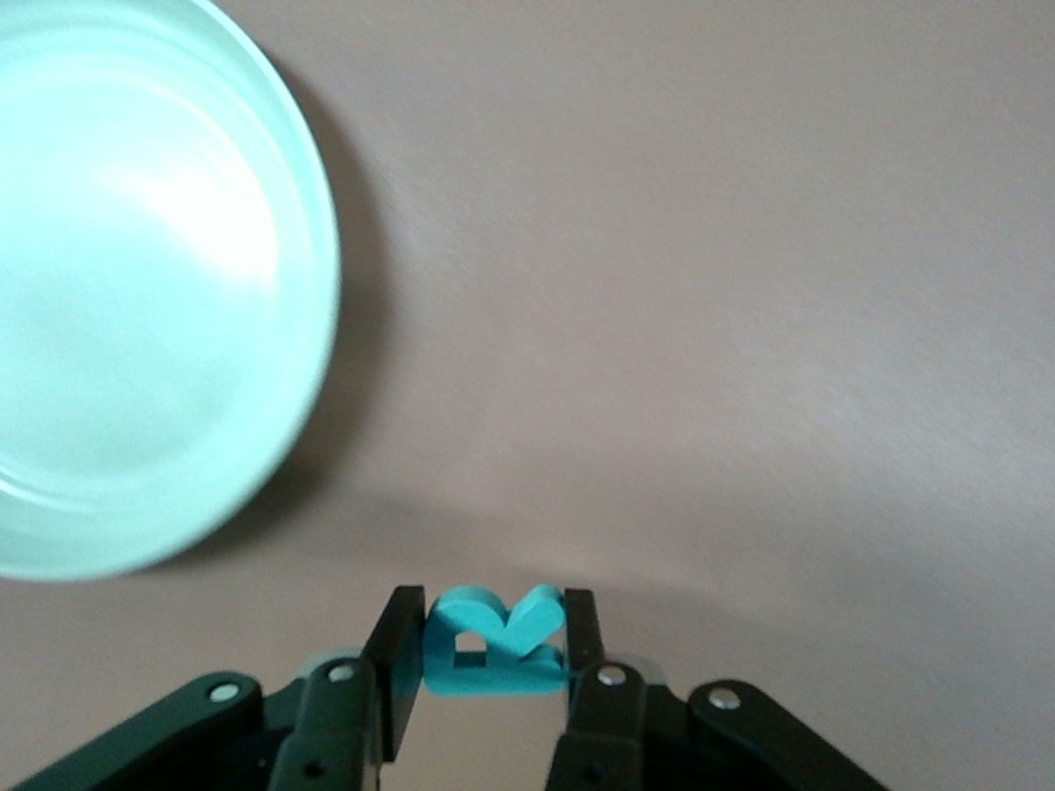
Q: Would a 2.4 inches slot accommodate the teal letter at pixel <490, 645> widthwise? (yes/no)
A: Yes.
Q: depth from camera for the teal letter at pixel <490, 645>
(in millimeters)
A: 147 millimeters.
